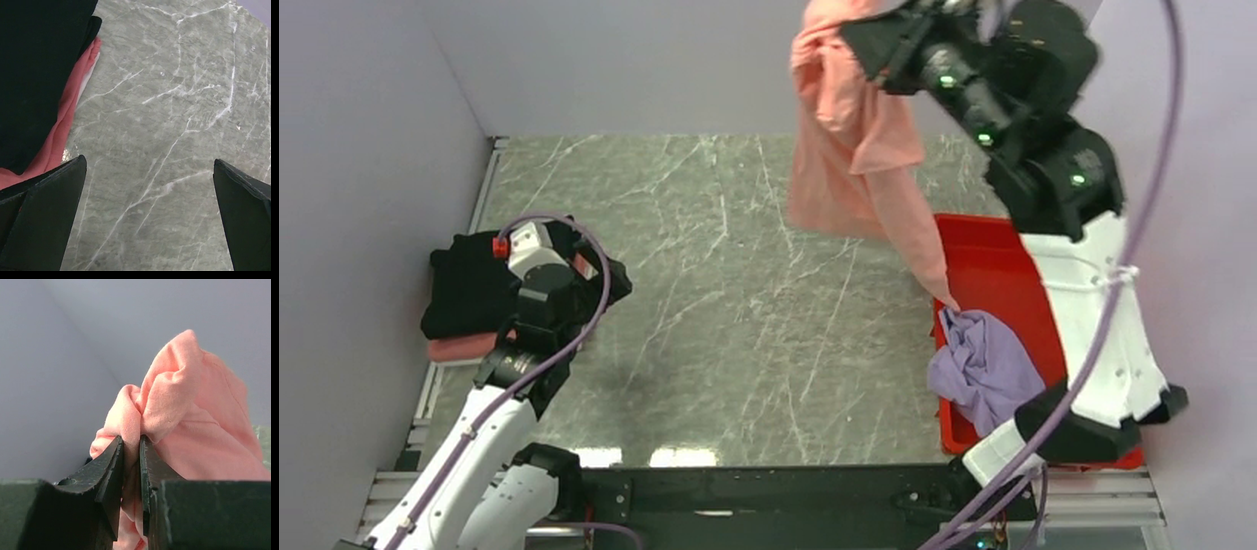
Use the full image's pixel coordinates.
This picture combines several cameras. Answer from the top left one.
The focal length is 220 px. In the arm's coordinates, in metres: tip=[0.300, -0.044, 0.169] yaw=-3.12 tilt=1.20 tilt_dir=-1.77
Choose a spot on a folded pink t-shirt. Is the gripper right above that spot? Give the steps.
Folded pink t-shirt: at (62, 130)
Where the gripper would land: (96, 177)
Gap right in the picture ≈ -0.049 m
Gap up in the picture ≈ 0.045 m
Picture right, in the arm's axes = (cos(yaw), sin(yaw)) = (cos(-3.12), sin(-3.12)) = (-1.000, -0.022)
Picture up, in the arm's axes = (-sin(yaw), cos(yaw)) = (0.022, -1.000)
Move = gap right × picture right + gap up × picture up = -0.049 × (-1.000, -0.022) + 0.045 × (0.022, -1.000) = (0.050, -0.044) m
Goal = tip + move = (0.300, -0.044) + (0.050, -0.044) = (0.350, -0.088) m
Length of the move = √(0.050² + (-0.044)²) = 0.067 m
Lined up (within 0.02 m)? 0.067 ≥ 0.02, so no
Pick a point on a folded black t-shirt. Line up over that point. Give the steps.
Folded black t-shirt: at (23, 67)
Where the gripper would land: (96, 177)
Gap right in the picture ≈ -0.088 m
Gap up in the picture ≈ 0.078 m
Picture right, in the arm's axes = (cos(yaw), sin(yaw)) = (cos(-3.12), sin(-3.12)) = (-1.000, -0.022)
Picture up, in the arm's axes = (-sin(yaw), cos(yaw)) = (0.022, -1.000)
Move = gap right × picture right + gap up × picture up = -0.088 × (-1.000, -0.022) + 0.078 × (0.022, -1.000) = (0.090, -0.076) m
Goal = tip + move = (0.300, -0.044) + (0.090, -0.076) = (0.390, -0.120) m
Length of the move = √(0.090² + (-0.076)²) = 0.118 m
Lined up to begin with (within 0.02 m)? 0.118 ≥ 0.02, so no
